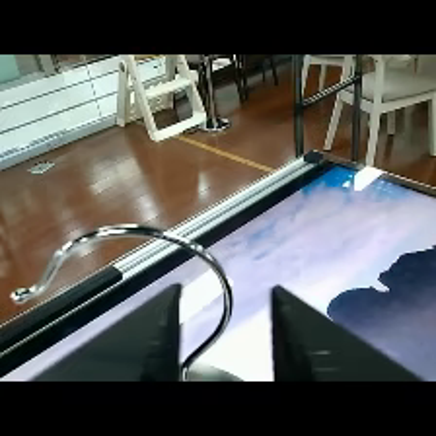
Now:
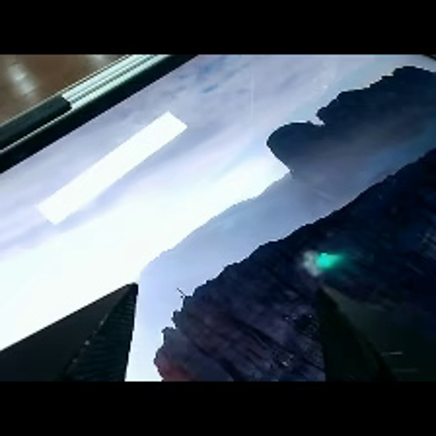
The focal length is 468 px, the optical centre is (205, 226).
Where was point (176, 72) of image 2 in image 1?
[226, 240]
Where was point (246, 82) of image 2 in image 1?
[299, 247]
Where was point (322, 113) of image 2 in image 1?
[384, 277]
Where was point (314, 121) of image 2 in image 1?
[376, 286]
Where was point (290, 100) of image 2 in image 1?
[348, 264]
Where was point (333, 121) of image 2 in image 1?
[398, 285]
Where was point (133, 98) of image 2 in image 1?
[184, 266]
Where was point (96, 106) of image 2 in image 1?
[147, 275]
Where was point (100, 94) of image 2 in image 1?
[151, 263]
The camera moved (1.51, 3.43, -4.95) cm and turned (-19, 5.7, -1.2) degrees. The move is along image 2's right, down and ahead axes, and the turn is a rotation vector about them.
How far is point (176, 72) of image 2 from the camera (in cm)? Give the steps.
In image 1: (226, 240)
Lens distortion: small
With the camera's turn undone = (226, 240) rotated by (19, -5.7, 1.2) degrees = (180, 80)
Parallax in y = 80 - 72 = 8 px, too small to triangulate
Depth by eye ≈ 113.4 cm
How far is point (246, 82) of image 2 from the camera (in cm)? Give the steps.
In image 1: (299, 247)
Lens distortion: small
With the camera's turn undone = (299, 247) rotated by (19, -5.7, 1.2) degrees = (255, 90)
Parallax in x = 255 - 246 = 9 px, too small to triangulate
Depth by eye ≈ 109.4 cm
